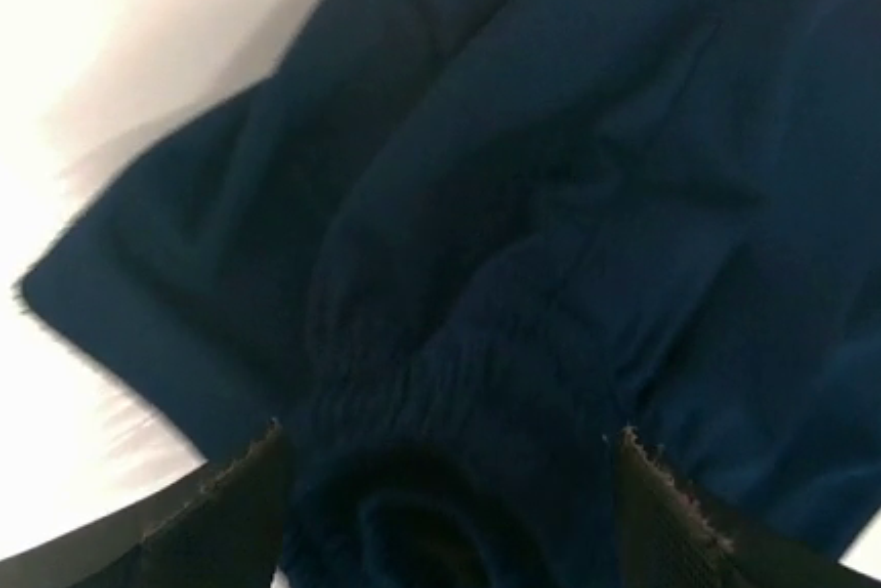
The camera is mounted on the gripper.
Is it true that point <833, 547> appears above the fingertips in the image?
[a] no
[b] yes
a

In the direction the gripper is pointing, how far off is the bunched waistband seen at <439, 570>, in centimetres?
0.8 cm

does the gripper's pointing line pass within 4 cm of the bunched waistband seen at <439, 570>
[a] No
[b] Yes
a

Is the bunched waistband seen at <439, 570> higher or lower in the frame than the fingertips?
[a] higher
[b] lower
b

